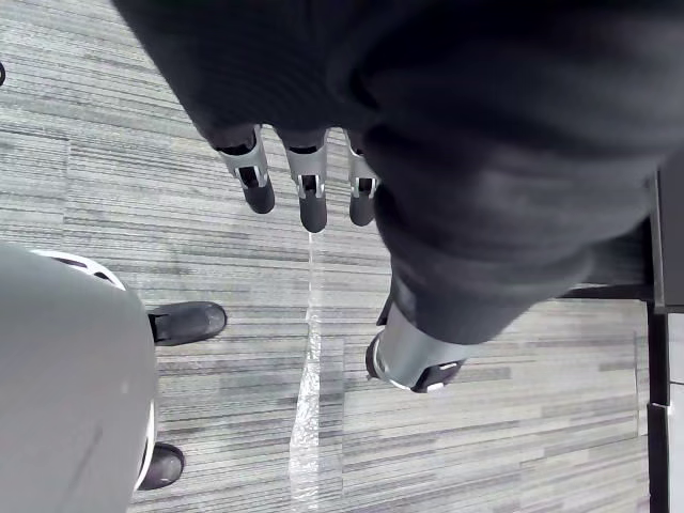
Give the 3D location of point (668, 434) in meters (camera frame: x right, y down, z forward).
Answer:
(1.019, 0.538, 1.024)

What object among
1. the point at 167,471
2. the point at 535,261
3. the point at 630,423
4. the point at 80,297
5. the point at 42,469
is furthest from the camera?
the point at 630,423

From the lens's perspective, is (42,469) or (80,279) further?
(80,279)

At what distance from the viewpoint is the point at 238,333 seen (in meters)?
0.61

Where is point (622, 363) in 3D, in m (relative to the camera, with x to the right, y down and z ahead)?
(0.893, 0.320, 1.063)

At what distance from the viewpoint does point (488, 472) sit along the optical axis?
0.81 m

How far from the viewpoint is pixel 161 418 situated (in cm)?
55.3

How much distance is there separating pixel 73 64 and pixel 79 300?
2.029ft

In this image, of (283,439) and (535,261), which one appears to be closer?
(535,261)

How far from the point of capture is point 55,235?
0.52 meters

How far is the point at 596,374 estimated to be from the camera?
1005mm

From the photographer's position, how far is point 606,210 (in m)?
0.06

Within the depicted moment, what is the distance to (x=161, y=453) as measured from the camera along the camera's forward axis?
0.52 m

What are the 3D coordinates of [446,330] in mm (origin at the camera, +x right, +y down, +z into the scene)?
(30, 20, 103)

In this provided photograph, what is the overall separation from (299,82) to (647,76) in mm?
60

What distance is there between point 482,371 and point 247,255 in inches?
25.16

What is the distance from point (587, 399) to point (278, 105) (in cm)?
124.4

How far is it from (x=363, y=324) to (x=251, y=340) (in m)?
0.23

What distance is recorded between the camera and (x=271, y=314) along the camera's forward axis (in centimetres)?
63.0

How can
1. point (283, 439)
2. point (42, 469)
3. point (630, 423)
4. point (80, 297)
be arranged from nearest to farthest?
point (42, 469) < point (80, 297) < point (283, 439) < point (630, 423)

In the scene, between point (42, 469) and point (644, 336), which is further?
point (644, 336)

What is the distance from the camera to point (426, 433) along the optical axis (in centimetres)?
75.0

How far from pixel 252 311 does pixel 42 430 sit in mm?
489
